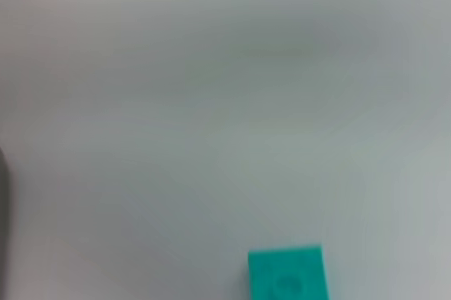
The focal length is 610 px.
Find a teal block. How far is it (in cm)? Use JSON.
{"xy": [290, 295], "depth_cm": 24.9}
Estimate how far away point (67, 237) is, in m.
0.279
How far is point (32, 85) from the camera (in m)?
0.324
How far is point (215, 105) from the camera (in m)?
0.308
